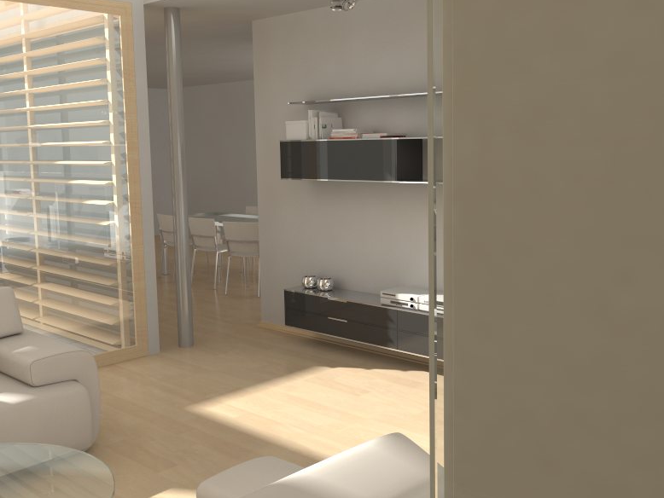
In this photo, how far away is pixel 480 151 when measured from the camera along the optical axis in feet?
1.20

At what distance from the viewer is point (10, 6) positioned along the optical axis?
5033 millimetres

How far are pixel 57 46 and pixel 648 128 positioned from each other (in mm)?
5543

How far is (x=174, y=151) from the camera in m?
5.99

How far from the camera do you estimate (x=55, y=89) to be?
17.4 ft

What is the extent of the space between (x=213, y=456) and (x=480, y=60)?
392cm

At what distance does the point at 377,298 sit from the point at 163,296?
11.3 feet

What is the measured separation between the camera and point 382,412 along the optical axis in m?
4.61

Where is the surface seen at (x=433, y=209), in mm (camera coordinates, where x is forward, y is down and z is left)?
(390, -21, -53)

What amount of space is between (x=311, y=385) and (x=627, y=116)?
4946 millimetres

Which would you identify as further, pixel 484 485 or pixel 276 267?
pixel 276 267

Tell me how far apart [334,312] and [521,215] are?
5465mm

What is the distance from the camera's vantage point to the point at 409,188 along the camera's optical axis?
554 centimetres

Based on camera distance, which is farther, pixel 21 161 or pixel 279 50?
pixel 279 50

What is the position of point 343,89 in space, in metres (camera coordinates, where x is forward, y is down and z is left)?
(5.88, -1.25, -0.09)

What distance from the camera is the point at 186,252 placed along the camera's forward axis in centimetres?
612

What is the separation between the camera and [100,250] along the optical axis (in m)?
5.65

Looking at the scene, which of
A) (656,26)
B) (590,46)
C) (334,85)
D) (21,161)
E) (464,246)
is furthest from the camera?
(334,85)

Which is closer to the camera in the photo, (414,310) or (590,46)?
(590,46)

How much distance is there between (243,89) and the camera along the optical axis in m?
12.6

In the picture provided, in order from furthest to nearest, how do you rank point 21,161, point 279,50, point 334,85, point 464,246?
point 279,50, point 334,85, point 21,161, point 464,246

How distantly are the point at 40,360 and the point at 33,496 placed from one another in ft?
3.98

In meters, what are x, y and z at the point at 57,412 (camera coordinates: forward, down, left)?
(3.84, 0.81, 1.36)
